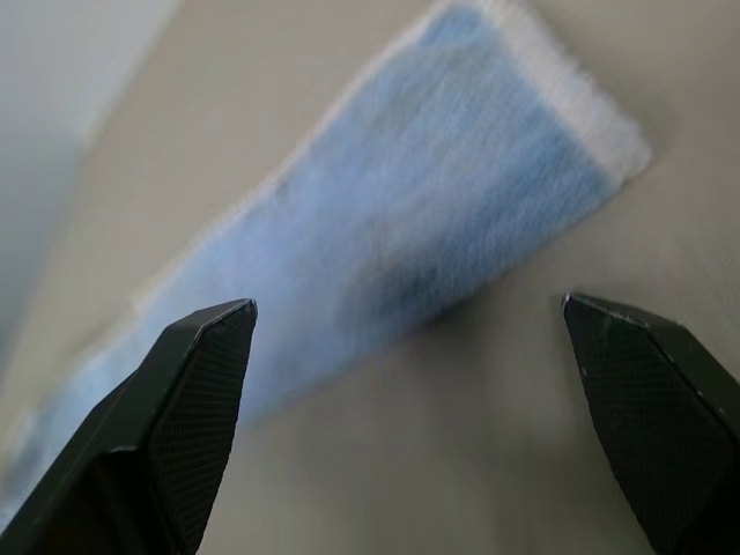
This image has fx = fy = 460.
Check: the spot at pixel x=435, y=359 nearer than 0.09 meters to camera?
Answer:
No.
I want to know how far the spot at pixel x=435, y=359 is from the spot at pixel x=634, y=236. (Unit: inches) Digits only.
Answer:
2.0
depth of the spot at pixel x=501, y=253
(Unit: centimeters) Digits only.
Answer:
10.6
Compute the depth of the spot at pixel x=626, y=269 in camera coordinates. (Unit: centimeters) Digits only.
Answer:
9.1
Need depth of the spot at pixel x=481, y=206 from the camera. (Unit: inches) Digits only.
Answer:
4.3
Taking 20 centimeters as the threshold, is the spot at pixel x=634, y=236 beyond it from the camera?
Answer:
No.
